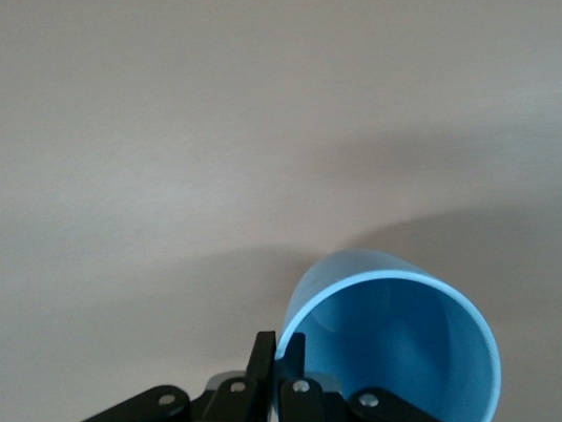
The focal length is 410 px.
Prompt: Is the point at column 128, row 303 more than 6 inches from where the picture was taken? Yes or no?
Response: Yes

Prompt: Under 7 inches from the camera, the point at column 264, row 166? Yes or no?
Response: No

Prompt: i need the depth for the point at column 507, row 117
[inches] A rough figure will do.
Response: About 10 inches

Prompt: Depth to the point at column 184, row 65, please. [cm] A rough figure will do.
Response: About 27 centimeters

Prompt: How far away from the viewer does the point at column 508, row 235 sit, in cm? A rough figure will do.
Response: About 26 centimeters

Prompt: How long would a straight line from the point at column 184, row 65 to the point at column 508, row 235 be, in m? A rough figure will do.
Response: About 0.24 meters

